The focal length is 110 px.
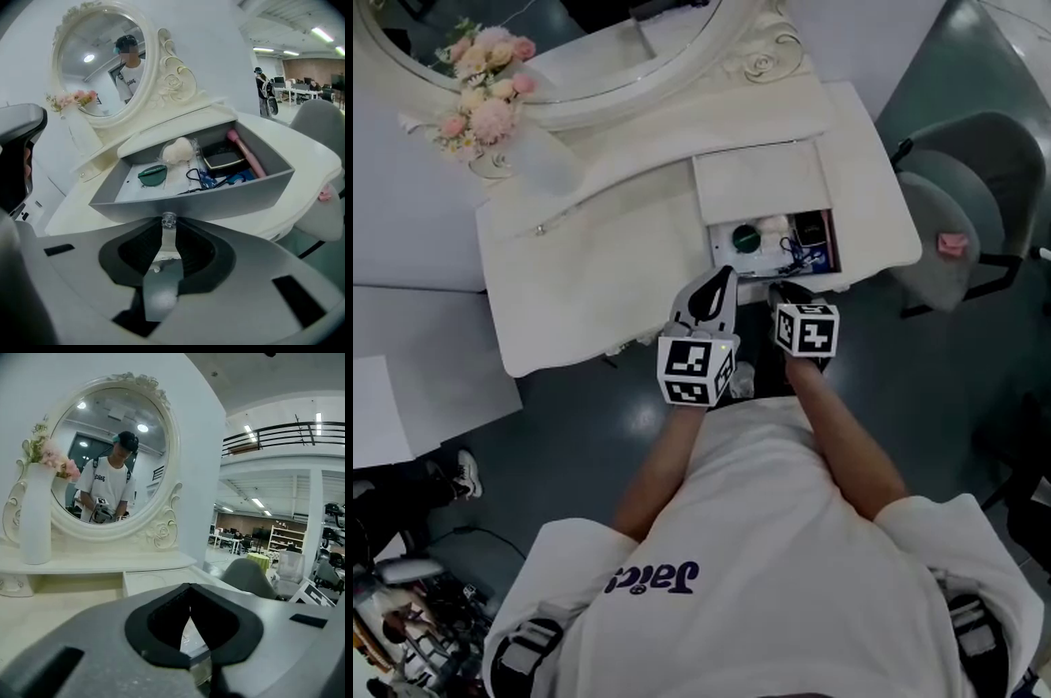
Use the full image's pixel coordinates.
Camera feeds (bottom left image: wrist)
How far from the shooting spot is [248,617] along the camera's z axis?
1.71 inches

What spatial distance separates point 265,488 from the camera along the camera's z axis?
294.5cm

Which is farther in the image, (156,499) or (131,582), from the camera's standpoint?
(156,499)

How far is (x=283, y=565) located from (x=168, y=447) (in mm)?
1911

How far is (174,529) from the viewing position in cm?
52.0

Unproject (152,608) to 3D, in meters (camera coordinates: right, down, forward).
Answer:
(-0.014, 0.053, 0.063)

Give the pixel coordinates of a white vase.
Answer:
(37, 517)

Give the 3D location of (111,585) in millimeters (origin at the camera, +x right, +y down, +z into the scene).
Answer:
(-207, 195, 331)

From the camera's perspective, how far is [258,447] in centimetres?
201.9

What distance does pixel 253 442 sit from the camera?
83.40 inches

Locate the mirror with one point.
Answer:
(111,458)

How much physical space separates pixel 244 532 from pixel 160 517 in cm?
618.7

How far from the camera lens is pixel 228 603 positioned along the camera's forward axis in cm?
6.1

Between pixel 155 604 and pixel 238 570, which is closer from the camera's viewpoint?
pixel 155 604

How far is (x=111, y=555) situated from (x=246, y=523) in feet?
20.991

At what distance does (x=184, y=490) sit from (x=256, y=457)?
8.336 feet

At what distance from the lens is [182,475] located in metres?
0.519

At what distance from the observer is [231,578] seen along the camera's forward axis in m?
0.727

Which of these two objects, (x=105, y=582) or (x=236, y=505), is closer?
(x=105, y=582)
